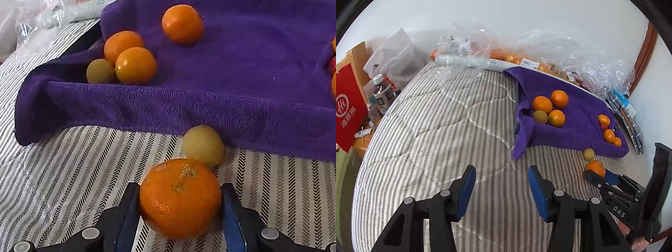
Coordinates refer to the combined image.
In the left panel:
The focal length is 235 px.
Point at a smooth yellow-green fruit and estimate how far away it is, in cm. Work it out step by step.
Position in the image: (204, 145)
Edges: (184, 134), (225, 156)
Span in the image = √((225 − 184)² + (156 − 134)²) = 47 px
Real span ≈ 2.7 cm
Distance from the camera = focal length × real span ÷ span in the image = 235 × 2.7 ÷ 47 = 13.5 cm
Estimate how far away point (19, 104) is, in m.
0.157
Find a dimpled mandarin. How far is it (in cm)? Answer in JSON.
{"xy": [181, 203], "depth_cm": 9.7}
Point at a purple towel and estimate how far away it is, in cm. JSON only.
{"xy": [252, 68], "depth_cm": 18.7}
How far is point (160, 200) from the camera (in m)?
0.099
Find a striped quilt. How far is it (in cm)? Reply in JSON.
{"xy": [24, 175], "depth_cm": 15.9}
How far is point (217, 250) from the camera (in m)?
0.107
